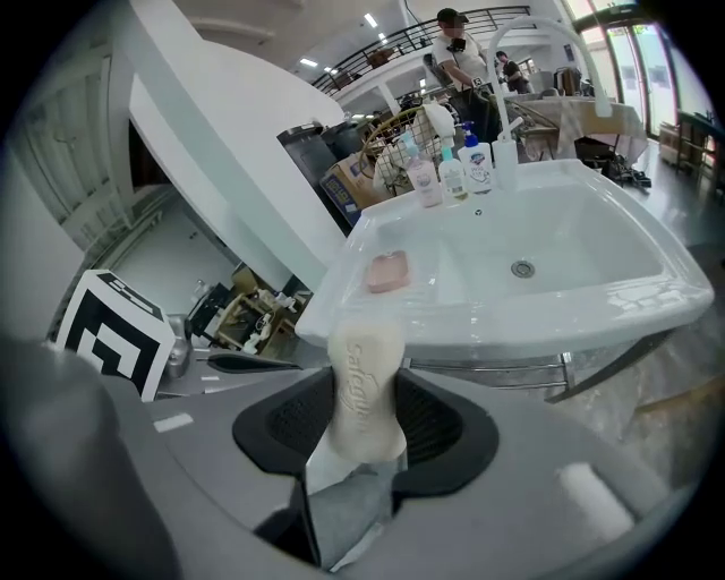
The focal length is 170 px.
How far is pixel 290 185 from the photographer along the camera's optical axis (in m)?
0.592

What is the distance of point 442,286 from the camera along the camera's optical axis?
321 mm

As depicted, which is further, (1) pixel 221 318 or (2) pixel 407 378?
(1) pixel 221 318

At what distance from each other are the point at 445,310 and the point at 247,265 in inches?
66.66

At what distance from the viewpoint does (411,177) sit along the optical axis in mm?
382

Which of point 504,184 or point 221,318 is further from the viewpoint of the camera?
point 221,318

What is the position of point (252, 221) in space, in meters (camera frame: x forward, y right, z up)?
(0.608, -0.466, 0.273)

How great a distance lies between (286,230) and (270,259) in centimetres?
106.1

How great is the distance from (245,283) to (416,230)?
1773 millimetres

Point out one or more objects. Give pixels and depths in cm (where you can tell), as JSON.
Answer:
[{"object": "person", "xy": [459, 45]}, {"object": "faucet", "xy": [505, 162], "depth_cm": 27.3}, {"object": "drain", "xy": [522, 269], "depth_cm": 34.6}]

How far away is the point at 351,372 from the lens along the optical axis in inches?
4.02

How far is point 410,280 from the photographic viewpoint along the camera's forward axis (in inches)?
12.87

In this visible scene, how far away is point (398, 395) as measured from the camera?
0.102m

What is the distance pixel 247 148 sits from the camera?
16.88 inches

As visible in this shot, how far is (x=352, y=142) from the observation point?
4.652ft

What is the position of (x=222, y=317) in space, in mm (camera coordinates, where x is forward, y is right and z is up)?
(1152, -1160, -247)

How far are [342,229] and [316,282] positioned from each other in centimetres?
46.3
